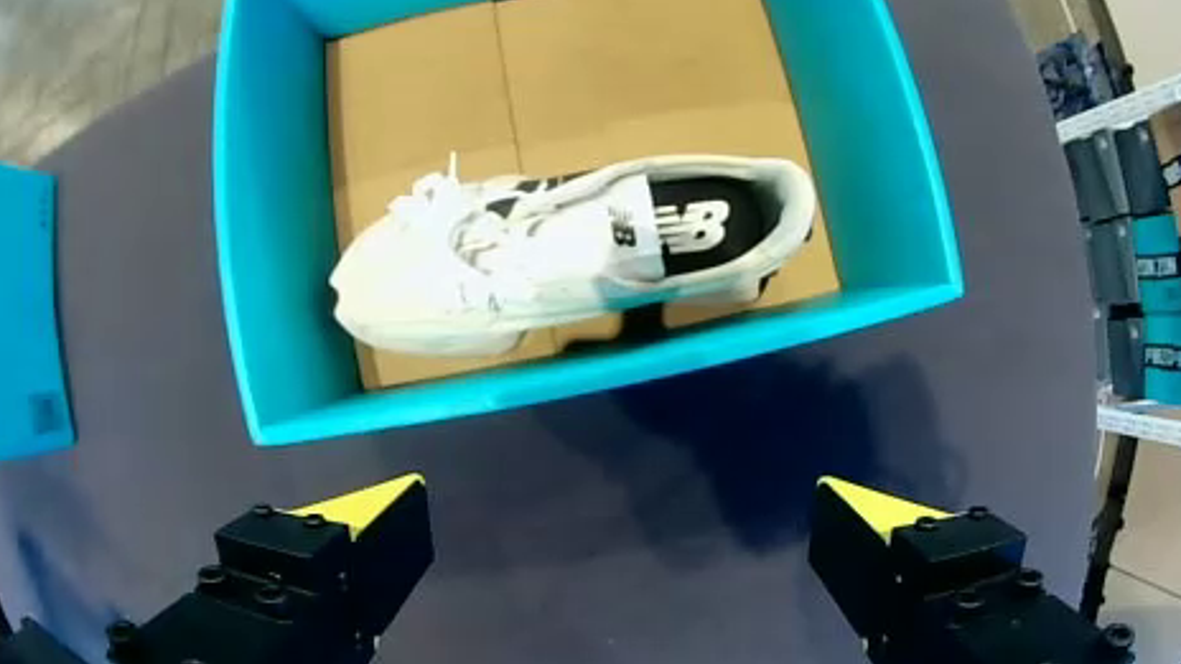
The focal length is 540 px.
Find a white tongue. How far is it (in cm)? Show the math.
Pixel: (596, 237)
Endpoints: (538, 228), (655, 228)
Span in the image = 655 − 538 = 117 px
Physical span ≈ 6.0 cm
Depth = focal length × physical span / span in the image = 540 × 6.0 / 117 = 27.7 cm
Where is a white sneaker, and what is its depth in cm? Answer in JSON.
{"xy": [472, 265], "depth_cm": 27.3}
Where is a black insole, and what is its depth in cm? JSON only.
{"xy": [708, 214], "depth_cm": 31.9}
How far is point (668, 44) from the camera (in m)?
0.372
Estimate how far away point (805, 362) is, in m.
0.375
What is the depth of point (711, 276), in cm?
27.7
